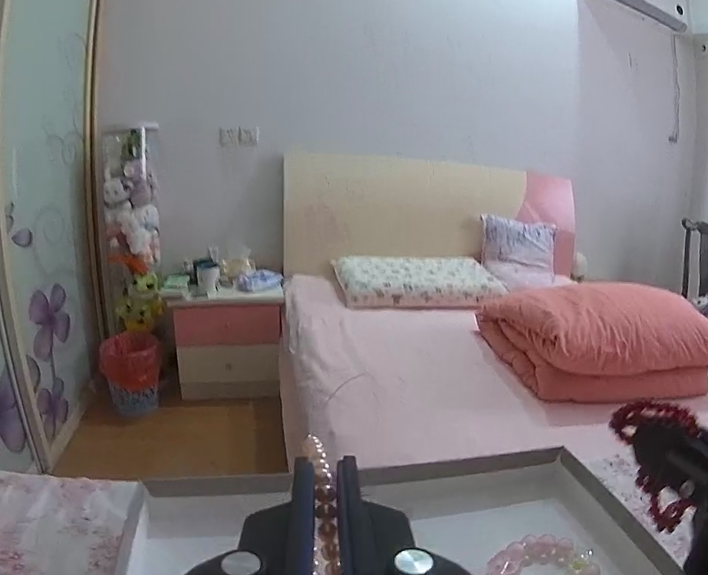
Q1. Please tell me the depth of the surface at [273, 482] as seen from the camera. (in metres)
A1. 0.29 meters.

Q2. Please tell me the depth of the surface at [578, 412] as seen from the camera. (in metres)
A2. 1.08 meters.

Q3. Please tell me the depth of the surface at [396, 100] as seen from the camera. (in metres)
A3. 2.10 meters.

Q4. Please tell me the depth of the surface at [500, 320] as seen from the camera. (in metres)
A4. 1.46 meters.

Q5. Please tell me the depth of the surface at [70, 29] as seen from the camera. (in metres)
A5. 1.47 meters.

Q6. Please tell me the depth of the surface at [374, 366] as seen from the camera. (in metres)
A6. 1.29 meters.

